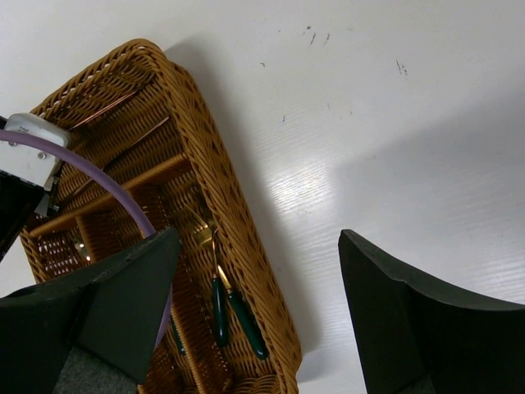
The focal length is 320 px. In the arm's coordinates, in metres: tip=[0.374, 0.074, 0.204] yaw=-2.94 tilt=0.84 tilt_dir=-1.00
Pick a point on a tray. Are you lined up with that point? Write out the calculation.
Tray: pixel (246, 246)
Spot straight below the gripper: (335, 195)
Error right in the image ≈ -0.081 m
Error up in the image ≈ -0.052 m
Image right, in the arm's axes = (cos(yaw), sin(yaw)) = (cos(-2.94), sin(-2.94)) = (-0.980, -0.200)
Image up, in the arm's axes = (-sin(yaw), cos(yaw)) = (0.200, -0.980)
Move = error right * image right + error up * image up = -0.081 * (-0.980, -0.200) + (-0.052) * (0.200, -0.980) = (0.069, 0.067) m
Goal = tip + move = (0.374, 0.074) + (0.069, 0.067) = (0.443, 0.141) m
Length of the move = sqrt(0.069^2 + 0.067^2) = 0.096 m
Lined up (within 0.02 m)? 0.096 >= 0.02, so no
